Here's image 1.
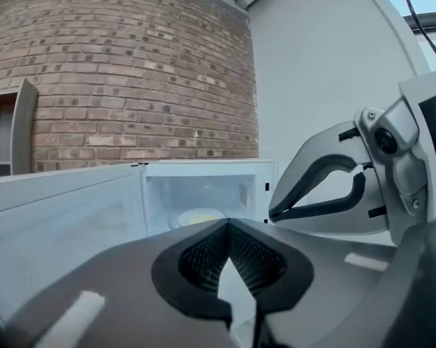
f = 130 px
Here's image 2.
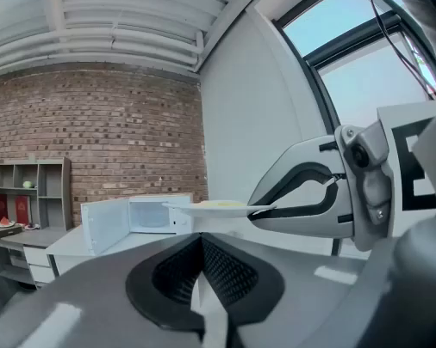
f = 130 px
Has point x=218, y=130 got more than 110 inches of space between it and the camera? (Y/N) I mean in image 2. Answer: N.
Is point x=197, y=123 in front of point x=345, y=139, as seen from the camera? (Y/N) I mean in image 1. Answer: N.
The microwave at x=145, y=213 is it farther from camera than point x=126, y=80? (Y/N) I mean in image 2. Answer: N.
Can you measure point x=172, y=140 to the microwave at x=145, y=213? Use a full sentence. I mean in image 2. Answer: The segment joining point x=172, y=140 and the microwave at x=145, y=213 has a length of 31.3 inches.
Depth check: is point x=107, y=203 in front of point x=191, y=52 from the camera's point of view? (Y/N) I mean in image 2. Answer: Y.
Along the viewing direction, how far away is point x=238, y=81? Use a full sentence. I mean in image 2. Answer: Relative to the camera, point x=238, y=81 sits at a depth of 41.2 inches.
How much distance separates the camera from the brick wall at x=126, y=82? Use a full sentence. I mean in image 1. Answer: Along the camera's viewing axis, the brick wall at x=126, y=82 is 19.0 inches out.
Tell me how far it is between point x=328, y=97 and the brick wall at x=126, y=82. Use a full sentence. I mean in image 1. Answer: The brick wall at x=126, y=82 lies at a distance from point x=328, y=97 of about 42.8 inches.
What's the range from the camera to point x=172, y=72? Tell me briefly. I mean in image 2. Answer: The picture puts point x=172, y=72 at a depth of 53.9 inches.
